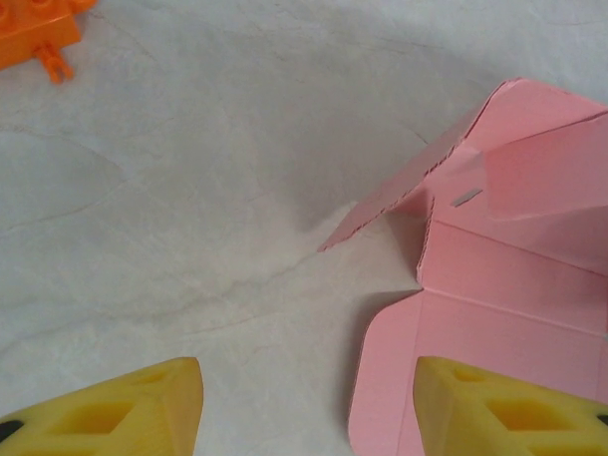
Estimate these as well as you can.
- need distance the spot at 560,374 to the spot at 68,299
(Unit: centimeters)
- 28 centimeters.
- quick check: the spot at 68,299 or the spot at 323,208 closer to cam?
- The spot at 68,299.
- What distance separates the spot at 475,406 from the camera? (Unit: centimeters)
- 7 centimeters.
- Need depth of the spot at 386,447 from the camera. (Unit: centimeters)
- 20 centimeters.
- Estimate the distance between the camera and the spot at 385,162. (Unit: centimeters)
- 22 centimeters.
- I want to know how far the spot at 102,195 is from the camera. (Unit: centimeters)
- 17 centimeters.
- what is distance of the spot at 560,374 to the camera
(Unit: centimeters)
- 24 centimeters.
